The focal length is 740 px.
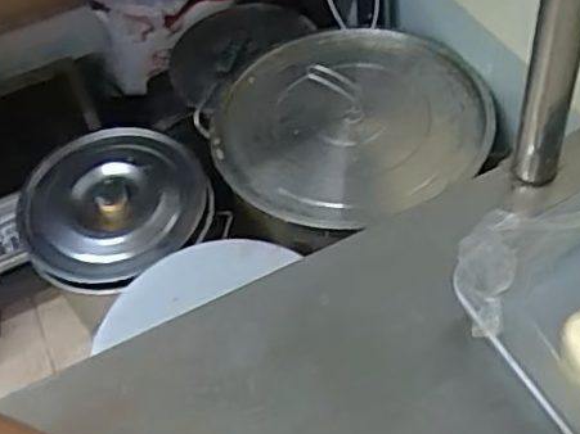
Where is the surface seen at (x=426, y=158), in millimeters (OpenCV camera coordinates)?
(217, -93, 1169)

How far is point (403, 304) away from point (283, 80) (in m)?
0.804

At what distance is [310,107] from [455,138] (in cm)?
25.0

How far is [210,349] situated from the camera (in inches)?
22.62

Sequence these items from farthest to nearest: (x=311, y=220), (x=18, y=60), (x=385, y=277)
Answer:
1. (x=18, y=60)
2. (x=311, y=220)
3. (x=385, y=277)

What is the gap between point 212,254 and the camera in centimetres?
116.7

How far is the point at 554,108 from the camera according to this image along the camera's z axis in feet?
1.878

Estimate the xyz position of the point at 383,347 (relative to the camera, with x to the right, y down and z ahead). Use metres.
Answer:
(0.073, 0.101, 0.572)

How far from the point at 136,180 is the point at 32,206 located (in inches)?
7.20

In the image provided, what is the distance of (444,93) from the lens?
1.261 meters

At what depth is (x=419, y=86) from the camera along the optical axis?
1.285m

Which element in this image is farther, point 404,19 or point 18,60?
point 18,60

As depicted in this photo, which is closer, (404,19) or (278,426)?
(278,426)

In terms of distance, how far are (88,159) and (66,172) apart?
0.044 meters

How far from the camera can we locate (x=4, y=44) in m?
1.902

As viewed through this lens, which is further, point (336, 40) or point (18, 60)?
point (18, 60)

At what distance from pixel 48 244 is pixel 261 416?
82.0 centimetres

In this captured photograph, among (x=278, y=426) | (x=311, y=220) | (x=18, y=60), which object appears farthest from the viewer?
(x=18, y=60)

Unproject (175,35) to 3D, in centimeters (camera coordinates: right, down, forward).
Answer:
(-25.0, -39.9, 164.4)

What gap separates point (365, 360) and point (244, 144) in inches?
29.51

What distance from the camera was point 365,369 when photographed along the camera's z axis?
22.26 inches

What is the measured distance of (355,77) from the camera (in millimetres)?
1270

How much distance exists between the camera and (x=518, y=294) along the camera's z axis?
56.9cm
